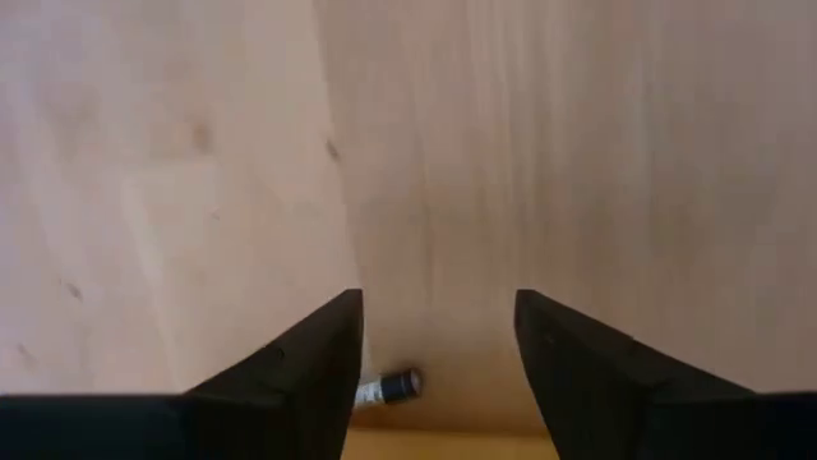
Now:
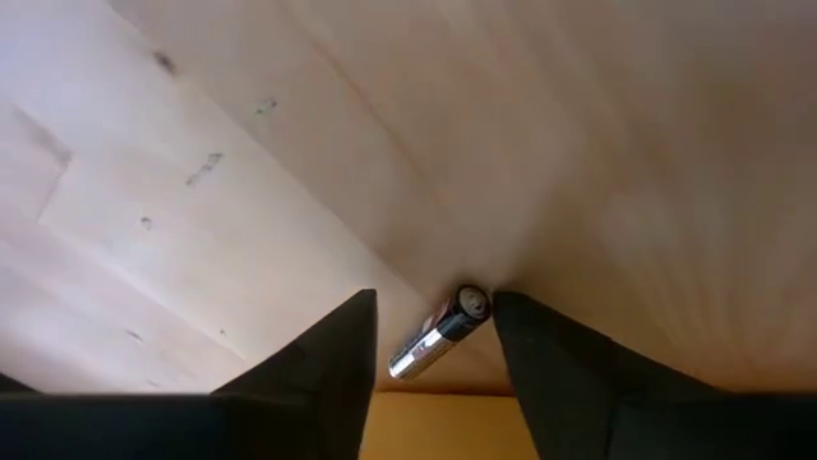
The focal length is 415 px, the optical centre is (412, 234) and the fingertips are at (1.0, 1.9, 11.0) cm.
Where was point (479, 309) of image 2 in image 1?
[417, 385]
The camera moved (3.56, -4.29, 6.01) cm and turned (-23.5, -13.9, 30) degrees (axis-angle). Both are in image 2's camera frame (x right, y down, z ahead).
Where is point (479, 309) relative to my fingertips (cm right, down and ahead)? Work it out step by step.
Same point in image 1: (417, 385)
Lens distortion: small
With the camera's turn undone = (417, 385) rotated by (23.5, 13.9, -30) degrees = (545, 169)
Disparity in y = 169 - 309 = -140 px
Pixels from centre = 169 - 234 = -65 px
Depth = (focal length · move down - pixels from centre · move ahead) / disparity = (415 · (-4.29) - (-65) · 6.01) / (-140) = (-1780.35 - (-390.65)) / (-140) = -1389.7 / (-140) = 9.9 cm
Right of the camera = (x - centre x) · depth / focal length = (479 - 412) · 9.9 / 415 = 1.6 cm
Down from the camera = (y - centre y) · depth / focal length = (309 - 234) · 9.9 / 415 = 1.8 cm
Offset = (right, down, depth) - fingertips = (1.6, 1.8, 9.9) - (1.0, 1.9, 11.0) = (0.6, -0.1, -1.1) cm
If I closed now, would that point be between the fingertips? yes
